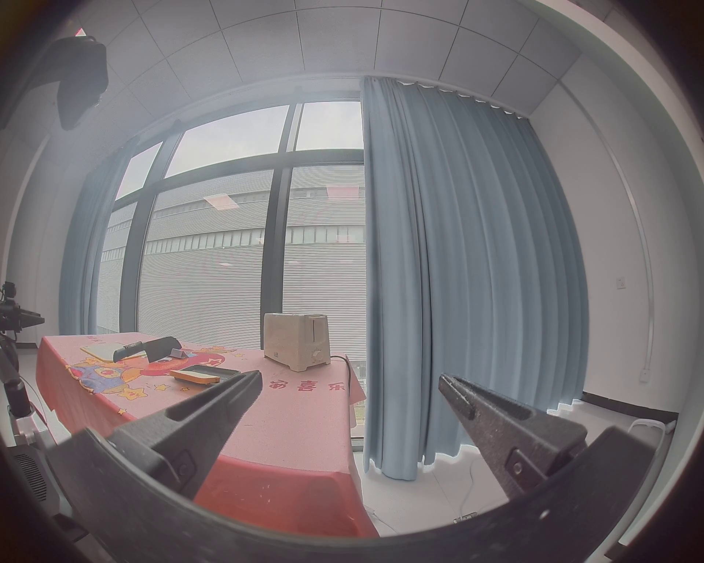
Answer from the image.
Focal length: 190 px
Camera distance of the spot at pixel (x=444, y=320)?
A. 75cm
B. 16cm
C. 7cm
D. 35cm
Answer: A
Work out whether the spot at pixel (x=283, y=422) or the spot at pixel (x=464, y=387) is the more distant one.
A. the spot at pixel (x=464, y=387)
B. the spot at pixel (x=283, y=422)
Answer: B
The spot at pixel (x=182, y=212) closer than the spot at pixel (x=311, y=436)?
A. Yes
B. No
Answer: B
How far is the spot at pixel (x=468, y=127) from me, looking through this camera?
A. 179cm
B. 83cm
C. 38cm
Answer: B
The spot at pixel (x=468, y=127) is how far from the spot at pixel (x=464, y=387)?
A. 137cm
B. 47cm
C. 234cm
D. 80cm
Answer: A
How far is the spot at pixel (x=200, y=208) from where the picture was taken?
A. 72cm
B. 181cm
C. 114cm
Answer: C
